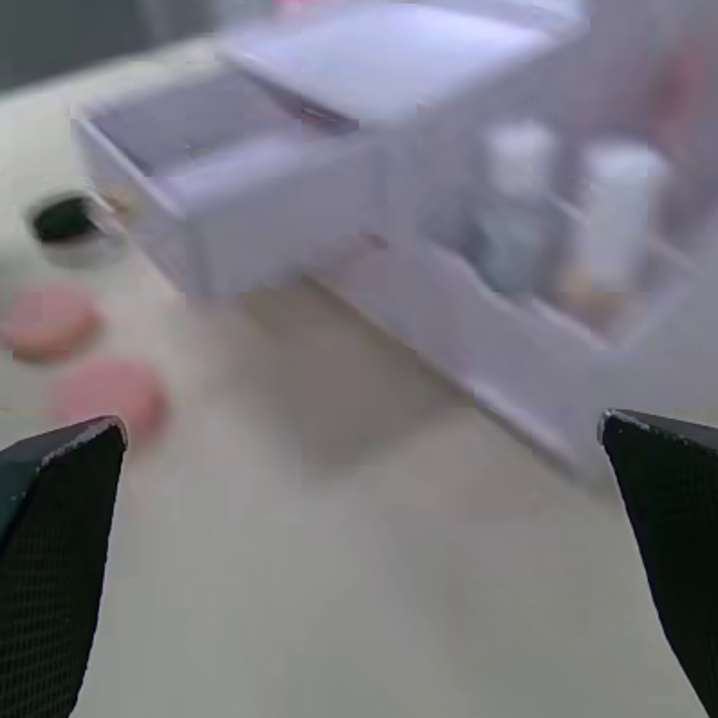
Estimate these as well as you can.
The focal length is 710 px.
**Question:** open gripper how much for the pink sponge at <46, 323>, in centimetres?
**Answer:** 5.7

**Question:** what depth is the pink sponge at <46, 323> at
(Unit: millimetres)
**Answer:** 404

